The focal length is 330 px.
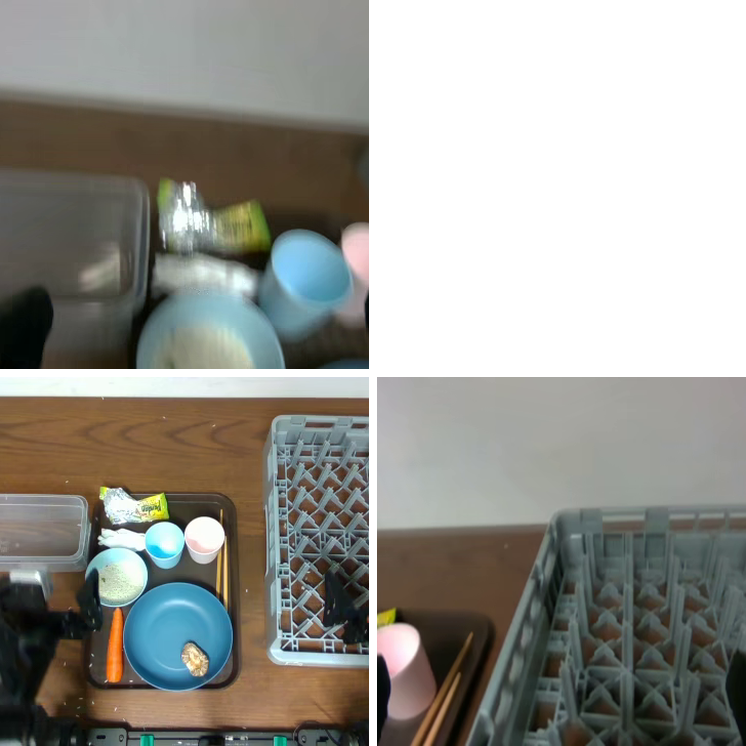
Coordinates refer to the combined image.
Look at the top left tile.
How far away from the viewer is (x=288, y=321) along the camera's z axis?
0.293 meters

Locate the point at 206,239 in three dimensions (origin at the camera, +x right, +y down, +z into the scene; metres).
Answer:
(0.027, 0.065, 0.394)

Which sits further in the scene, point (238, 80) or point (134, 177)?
point (238, 80)

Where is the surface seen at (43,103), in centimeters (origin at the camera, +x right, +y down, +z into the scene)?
(-23.5, -13.7, 57.9)

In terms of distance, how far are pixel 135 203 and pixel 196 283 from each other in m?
0.099

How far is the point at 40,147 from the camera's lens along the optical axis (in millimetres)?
497

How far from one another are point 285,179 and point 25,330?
0.471m

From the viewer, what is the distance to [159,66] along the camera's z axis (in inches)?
22.72

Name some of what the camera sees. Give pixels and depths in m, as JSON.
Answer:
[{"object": "bowl", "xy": [203, 338], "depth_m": 0.307}]

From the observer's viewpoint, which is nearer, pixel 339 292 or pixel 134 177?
pixel 339 292

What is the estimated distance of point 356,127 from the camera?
0.657 metres

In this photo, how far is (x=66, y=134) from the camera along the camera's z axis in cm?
52.4

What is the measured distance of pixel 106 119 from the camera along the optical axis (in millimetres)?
567

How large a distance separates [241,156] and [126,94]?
0.239 m

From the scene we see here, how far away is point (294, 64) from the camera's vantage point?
0.577m

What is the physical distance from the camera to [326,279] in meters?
0.310

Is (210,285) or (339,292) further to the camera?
(210,285)

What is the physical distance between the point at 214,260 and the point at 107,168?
0.673 feet
